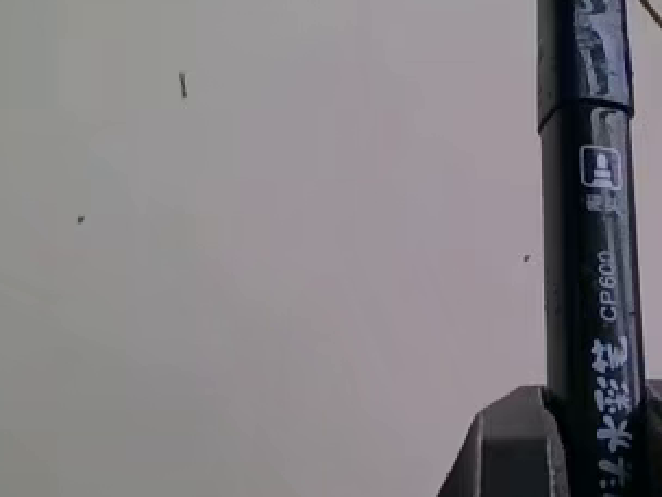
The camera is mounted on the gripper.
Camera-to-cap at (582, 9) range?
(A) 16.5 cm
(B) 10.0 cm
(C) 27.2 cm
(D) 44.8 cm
(B) 10.0 cm
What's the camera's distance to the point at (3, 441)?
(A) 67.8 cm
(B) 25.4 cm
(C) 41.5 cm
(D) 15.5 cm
(D) 15.5 cm
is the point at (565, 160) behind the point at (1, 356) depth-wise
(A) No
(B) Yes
(A) No
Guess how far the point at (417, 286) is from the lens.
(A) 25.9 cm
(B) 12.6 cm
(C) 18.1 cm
(C) 18.1 cm
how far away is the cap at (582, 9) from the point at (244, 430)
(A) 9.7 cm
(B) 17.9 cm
(A) 9.7 cm
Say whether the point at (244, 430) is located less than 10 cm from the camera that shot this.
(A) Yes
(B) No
(B) No
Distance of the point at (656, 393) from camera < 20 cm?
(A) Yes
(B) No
(A) Yes
